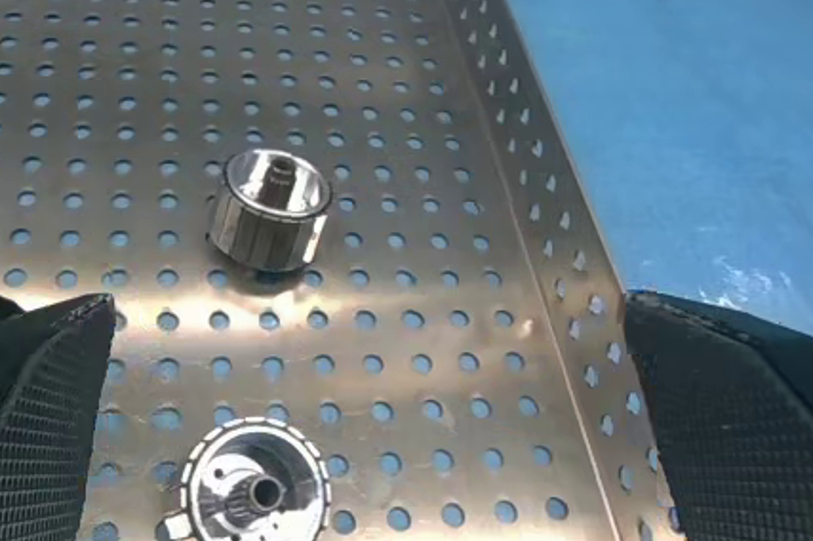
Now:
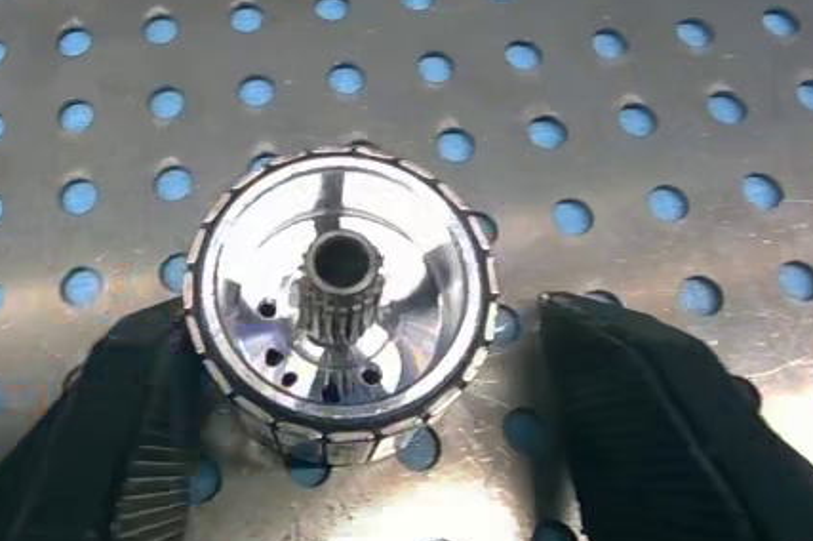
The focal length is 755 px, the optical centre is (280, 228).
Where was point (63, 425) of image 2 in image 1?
on the gripper
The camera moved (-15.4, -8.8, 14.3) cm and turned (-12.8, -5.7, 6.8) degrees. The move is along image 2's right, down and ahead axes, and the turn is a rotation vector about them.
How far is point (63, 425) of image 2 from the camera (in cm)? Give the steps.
Same point in image 1: it moves with the camera, so can't triangulate
Depth by eye ≈ 7.0 cm
